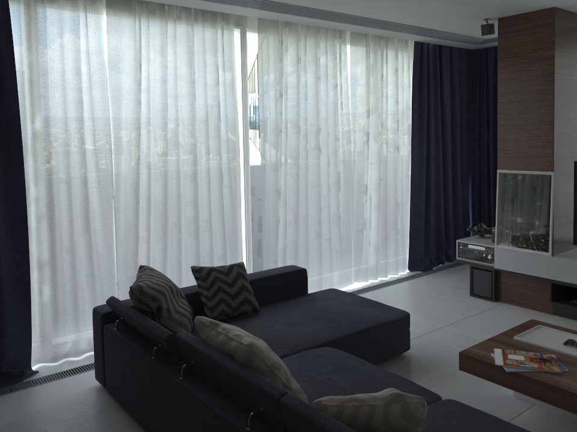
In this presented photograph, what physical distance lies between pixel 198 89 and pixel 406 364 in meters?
2.60

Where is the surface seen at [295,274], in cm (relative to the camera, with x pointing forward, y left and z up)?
(417, -5, -45)

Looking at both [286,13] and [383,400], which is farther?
[286,13]

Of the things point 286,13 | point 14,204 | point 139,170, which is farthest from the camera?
point 286,13

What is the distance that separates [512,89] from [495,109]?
1.74m

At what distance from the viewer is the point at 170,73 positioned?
4.04m

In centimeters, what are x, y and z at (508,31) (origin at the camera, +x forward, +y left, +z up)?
(450, -192, 160)

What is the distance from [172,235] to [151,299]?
1298mm

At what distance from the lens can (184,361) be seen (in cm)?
262

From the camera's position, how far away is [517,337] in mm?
3163

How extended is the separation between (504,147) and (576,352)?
2227 mm

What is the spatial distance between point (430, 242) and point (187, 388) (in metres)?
4.33

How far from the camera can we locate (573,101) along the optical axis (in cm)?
449

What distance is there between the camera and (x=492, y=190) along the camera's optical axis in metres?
6.33

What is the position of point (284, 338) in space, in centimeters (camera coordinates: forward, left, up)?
(325, 2, -73)

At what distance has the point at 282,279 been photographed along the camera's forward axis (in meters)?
4.09

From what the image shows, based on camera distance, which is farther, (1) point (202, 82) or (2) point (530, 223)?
(2) point (530, 223)

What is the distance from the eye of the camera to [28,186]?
3.48 meters

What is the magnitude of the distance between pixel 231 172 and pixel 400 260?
2.41m

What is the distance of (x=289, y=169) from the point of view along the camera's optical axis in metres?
4.83

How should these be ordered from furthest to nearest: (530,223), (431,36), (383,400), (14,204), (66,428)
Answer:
(431,36) → (530,223) → (14,204) → (66,428) → (383,400)

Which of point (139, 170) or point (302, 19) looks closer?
point (139, 170)

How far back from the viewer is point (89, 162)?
12.3 ft
